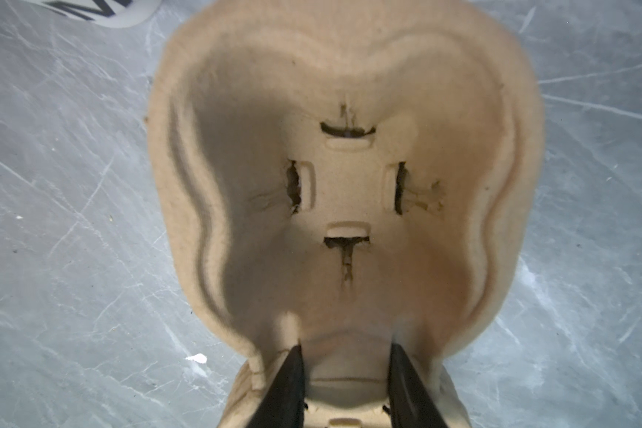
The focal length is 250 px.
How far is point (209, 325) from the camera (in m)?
0.082
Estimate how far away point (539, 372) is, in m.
0.170
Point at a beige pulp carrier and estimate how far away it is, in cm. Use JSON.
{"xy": [346, 124], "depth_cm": 9.6}
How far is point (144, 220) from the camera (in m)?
0.144
